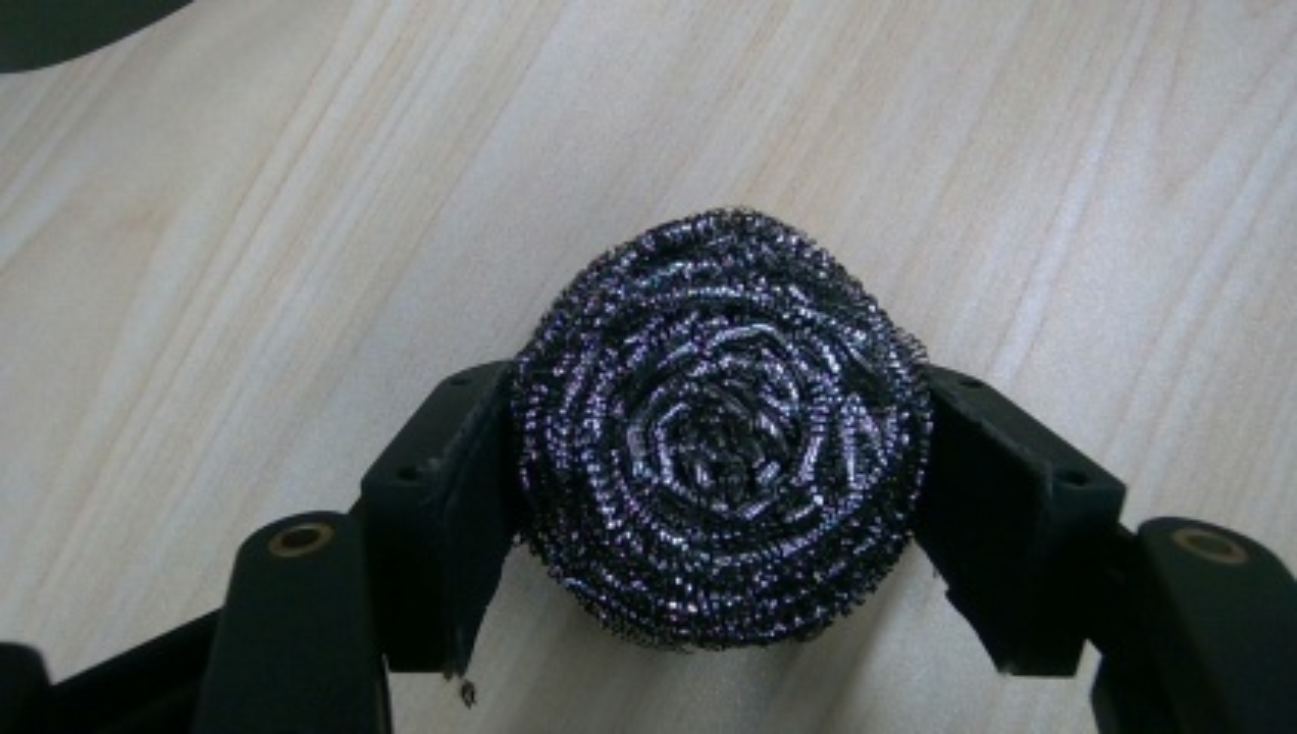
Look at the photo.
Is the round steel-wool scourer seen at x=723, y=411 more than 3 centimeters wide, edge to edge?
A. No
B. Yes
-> B.
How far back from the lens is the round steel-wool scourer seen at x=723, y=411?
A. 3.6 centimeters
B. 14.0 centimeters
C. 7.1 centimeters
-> C.
